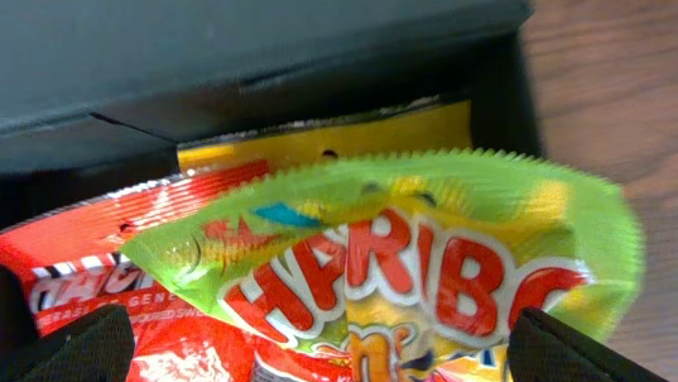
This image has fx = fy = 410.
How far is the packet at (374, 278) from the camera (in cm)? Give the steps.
Actual size ≈ 12.7 cm
Edges: (154, 277), (636, 281)
Apparent size = √((636 − 154)² + (281 − 277)²) = 482 px
Depth = focal length × actual size / apparent size = 410 × 12.7 / 482 = 10.8 cm
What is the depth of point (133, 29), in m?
0.113
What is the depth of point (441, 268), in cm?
10.6
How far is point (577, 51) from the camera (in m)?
0.183
